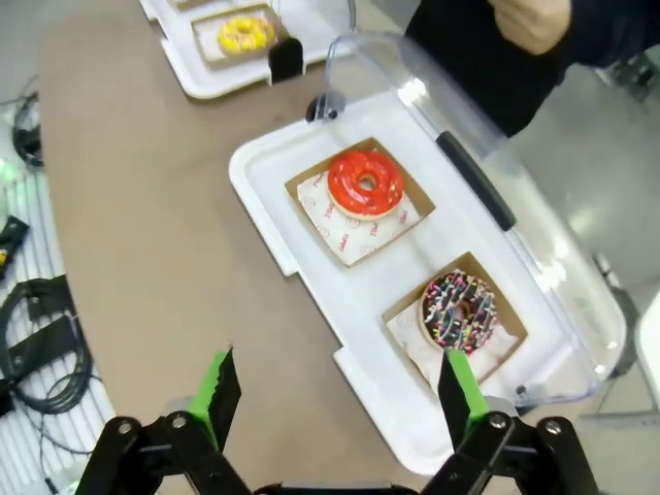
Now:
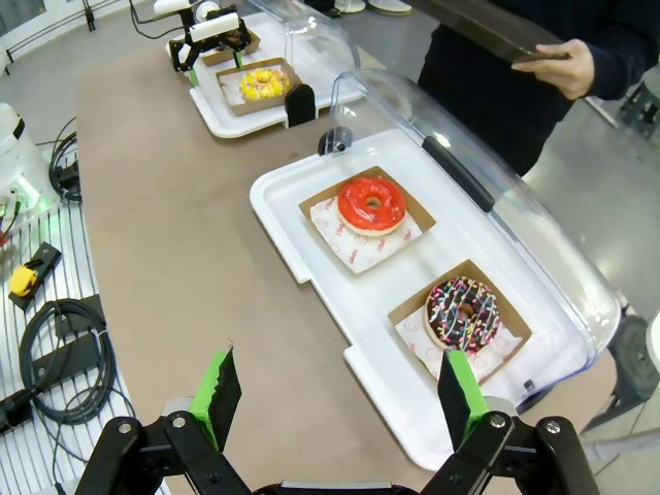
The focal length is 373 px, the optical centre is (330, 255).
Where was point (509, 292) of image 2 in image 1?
[508, 288]
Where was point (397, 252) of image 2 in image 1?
[393, 239]
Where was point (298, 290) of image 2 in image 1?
[284, 282]
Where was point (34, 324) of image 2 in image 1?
[6, 308]
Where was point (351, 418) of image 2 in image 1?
[340, 420]
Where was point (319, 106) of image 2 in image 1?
[307, 61]
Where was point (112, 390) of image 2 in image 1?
[92, 376]
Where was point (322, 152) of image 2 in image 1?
[311, 118]
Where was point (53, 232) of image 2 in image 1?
[20, 204]
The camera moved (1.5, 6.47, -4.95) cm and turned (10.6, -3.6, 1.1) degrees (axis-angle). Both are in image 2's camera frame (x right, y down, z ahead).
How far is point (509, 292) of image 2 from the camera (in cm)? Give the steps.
In image 1: (508, 288)
Lens distortion: too large to triangulate
Depth by eye ≈ 47.3 cm
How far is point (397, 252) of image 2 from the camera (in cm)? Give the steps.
In image 1: (393, 239)
Lens distortion: small
Corrected for the turn = (393, 239) rotated by (-10.6, 3.6, -1.1) degrees = (418, 307)
Shift in y = 307 − 252 = 55 px
Pixels from centre = 307 − 255 = 52 px
Depth = (focal length × move down − pixels from centre × move ahead) / shift = (373 × 6.47 − 52 × (-4.95)) / 55 = (2413.31 − (-257.4)) / 55 = 2670.71 / 55 = 48.6 cm
